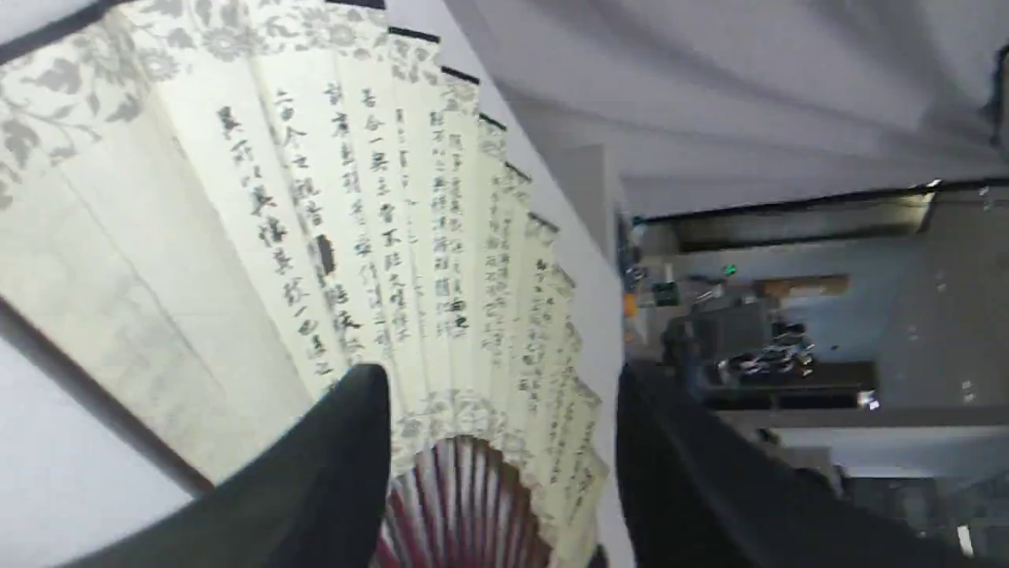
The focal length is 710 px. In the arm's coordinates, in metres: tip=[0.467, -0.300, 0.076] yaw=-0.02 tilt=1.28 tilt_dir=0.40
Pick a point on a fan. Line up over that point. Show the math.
Fan: at (271, 229)
Going straight down, the gripper lands at: (41, 387)
Error right in the image ≈ 0.076 m
Error up in the image ≈ 0.039 m
Image right, in the arm's axes = (cos(yaw), sin(yaw)) = (cos(-0.02), sin(-0.02)) = (1.000, -0.020)
Image up, in the arm's axes = (-sin(yaw), cos(yaw)) = (0.020, 1.000)
Move = error right × image right + error up × image up = 0.076 × (1.000, -0.020) + 0.039 × (0.020, 1.000) = (0.077, 0.037) m
Goal = tip + move = (0.467, -0.300) + (0.077, 0.037) = (0.544, -0.263) m
Distance to move = √(0.077² + 0.037²) = 0.085 m
Already lined up (within 0.02 m)? 0.085 ≥ 0.02, so no
